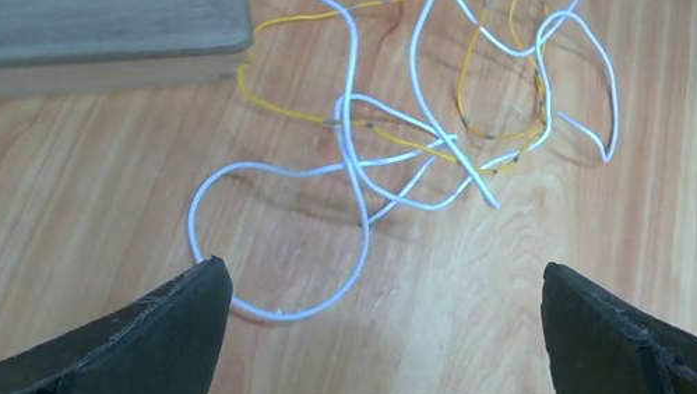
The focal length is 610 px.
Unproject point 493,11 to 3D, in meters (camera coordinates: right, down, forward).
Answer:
(0.062, -0.079, 0.256)

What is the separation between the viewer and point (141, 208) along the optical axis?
19.8 cm

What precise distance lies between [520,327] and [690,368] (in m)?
0.15

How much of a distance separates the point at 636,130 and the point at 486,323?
117mm

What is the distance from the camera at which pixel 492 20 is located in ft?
0.84

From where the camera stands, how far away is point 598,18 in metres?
0.27

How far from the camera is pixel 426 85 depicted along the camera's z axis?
238 mm

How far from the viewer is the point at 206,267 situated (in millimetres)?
136

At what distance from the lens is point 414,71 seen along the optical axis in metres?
0.24

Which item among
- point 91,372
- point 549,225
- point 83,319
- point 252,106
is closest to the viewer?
point 91,372

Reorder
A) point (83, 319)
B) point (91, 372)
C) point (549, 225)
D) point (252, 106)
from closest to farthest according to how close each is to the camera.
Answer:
1. point (91, 372)
2. point (83, 319)
3. point (252, 106)
4. point (549, 225)

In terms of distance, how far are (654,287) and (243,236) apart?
0.17 metres

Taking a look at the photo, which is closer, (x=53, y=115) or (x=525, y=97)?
(x=53, y=115)

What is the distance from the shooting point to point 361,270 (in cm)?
21.3

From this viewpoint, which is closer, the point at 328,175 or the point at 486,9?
the point at 328,175

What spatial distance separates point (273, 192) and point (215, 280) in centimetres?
7.7

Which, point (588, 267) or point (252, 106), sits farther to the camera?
point (588, 267)

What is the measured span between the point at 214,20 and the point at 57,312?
10.1 cm

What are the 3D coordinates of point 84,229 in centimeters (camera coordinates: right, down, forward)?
(-8.1, 1.0, 19.2)

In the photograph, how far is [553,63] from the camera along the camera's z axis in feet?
0.85

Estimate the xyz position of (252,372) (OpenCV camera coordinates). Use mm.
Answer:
(-31, 56, 196)

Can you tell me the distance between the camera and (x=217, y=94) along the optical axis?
0.701 ft
